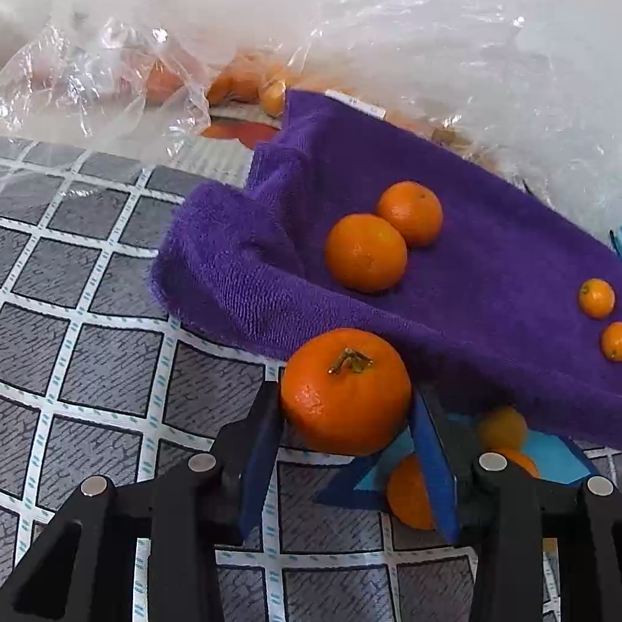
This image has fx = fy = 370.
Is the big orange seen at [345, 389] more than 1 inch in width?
yes
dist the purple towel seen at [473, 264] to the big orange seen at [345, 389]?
approx. 7 inches
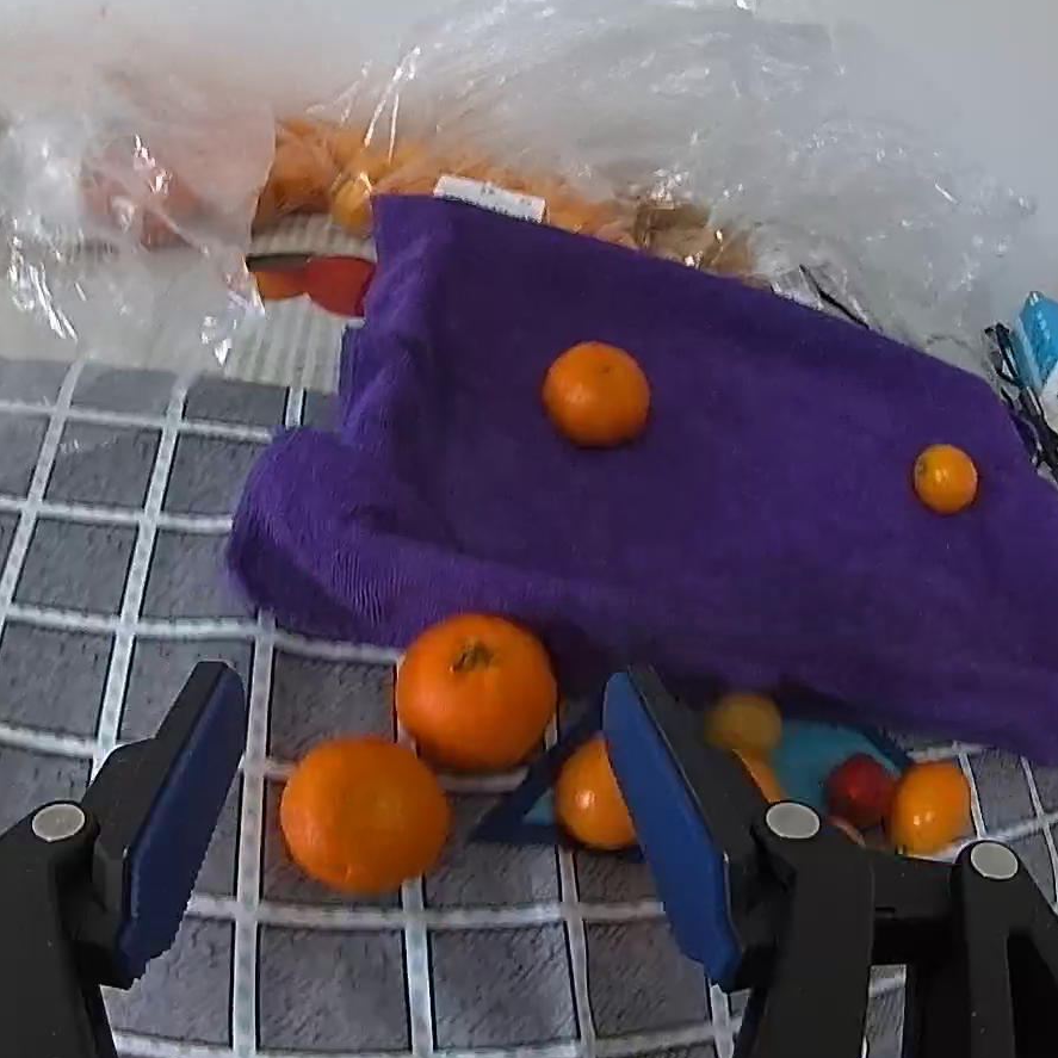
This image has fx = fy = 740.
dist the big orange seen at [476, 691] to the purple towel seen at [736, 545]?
approx. 5 inches
